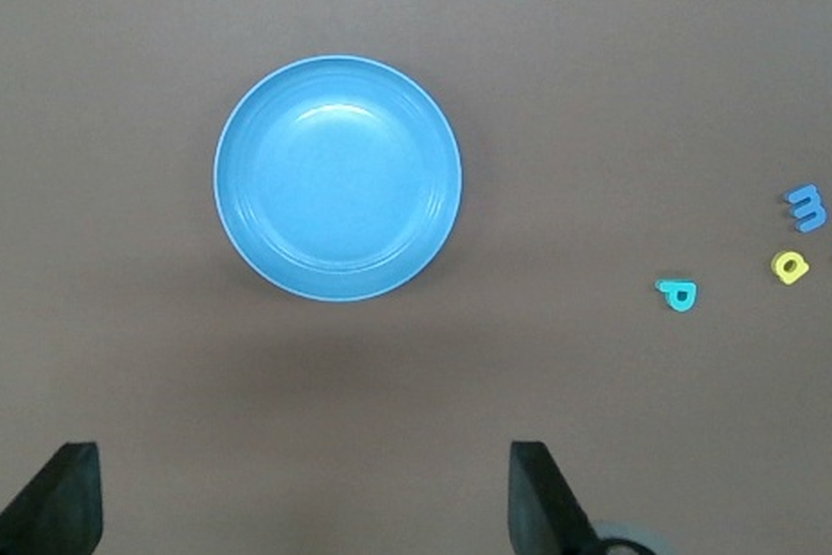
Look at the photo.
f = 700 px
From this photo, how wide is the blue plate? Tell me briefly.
Maybe 7.7 in.
